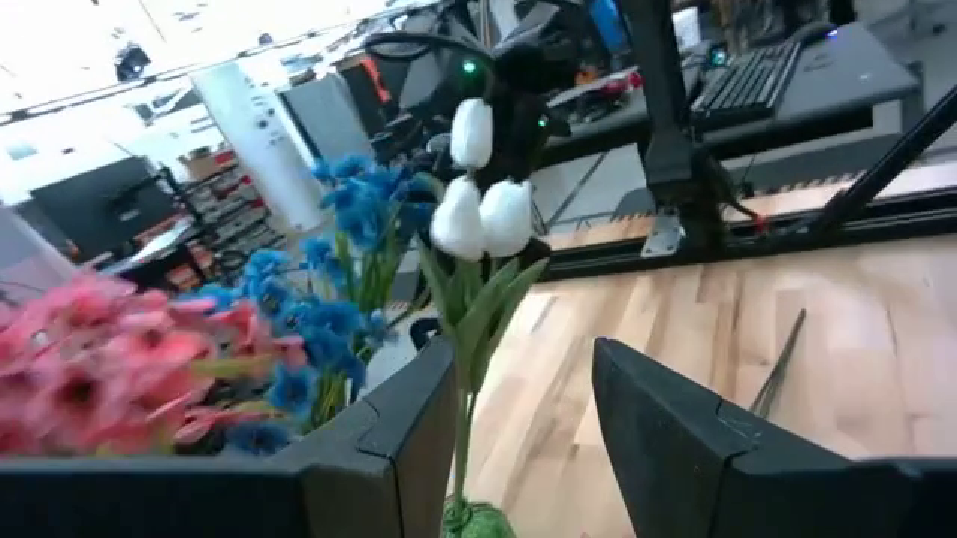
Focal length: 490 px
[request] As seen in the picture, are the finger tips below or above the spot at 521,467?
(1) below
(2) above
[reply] 2
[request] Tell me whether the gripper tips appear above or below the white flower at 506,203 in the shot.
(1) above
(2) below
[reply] 2
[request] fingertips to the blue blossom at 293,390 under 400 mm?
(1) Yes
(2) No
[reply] 1
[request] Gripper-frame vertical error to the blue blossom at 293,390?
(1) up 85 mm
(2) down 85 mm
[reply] 2
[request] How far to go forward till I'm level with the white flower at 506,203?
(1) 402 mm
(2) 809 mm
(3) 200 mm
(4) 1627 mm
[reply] 3
